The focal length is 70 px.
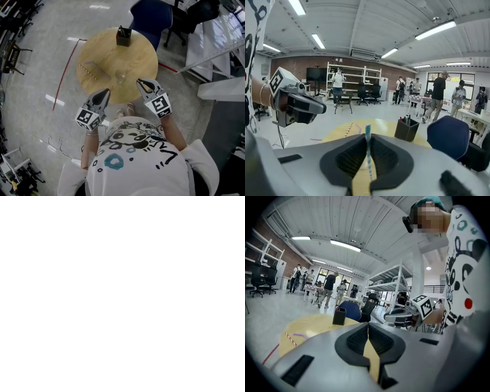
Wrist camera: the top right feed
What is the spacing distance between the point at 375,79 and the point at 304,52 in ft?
16.551

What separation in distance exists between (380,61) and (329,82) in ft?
11.704

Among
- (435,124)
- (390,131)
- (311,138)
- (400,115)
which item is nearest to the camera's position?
(390,131)

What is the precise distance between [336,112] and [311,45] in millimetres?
3655

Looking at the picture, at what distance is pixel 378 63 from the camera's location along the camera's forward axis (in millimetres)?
4806

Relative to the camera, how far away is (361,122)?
573mm

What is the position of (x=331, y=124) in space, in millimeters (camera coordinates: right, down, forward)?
(-927, 677, 1778)

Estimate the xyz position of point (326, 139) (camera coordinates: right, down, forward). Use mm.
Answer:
(-226, 233, 355)

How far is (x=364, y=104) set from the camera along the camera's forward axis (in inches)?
153.91

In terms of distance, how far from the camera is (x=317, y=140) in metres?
1.140

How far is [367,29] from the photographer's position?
2.054 metres

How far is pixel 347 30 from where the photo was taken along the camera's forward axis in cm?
213.8

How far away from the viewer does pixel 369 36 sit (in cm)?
247.7

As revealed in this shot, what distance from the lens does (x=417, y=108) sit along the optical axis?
3504 mm

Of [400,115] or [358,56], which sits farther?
[358,56]

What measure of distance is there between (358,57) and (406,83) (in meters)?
4.043

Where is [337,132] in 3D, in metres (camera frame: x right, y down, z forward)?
(-0.186, 0.215, 0.433)

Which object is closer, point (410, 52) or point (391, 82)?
point (410, 52)

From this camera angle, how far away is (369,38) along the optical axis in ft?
8.562

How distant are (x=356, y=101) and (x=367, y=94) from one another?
2.465 ft

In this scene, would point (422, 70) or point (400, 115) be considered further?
point (422, 70)

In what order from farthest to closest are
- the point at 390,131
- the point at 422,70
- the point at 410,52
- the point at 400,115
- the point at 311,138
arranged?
the point at 422,70 > the point at 410,52 > the point at 400,115 > the point at 311,138 > the point at 390,131

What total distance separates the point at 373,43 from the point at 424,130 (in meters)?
3.909
